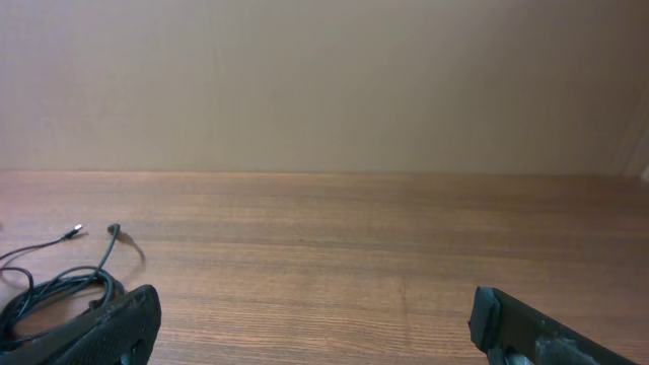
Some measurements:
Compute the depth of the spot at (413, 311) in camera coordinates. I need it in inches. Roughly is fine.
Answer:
13
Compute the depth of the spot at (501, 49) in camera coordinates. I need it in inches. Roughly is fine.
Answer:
21
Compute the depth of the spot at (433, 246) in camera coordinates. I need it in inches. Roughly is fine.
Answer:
17
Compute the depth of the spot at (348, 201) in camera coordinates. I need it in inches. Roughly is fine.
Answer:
21
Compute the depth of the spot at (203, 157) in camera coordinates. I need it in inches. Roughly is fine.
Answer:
25
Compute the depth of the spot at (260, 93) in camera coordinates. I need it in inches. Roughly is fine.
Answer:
23
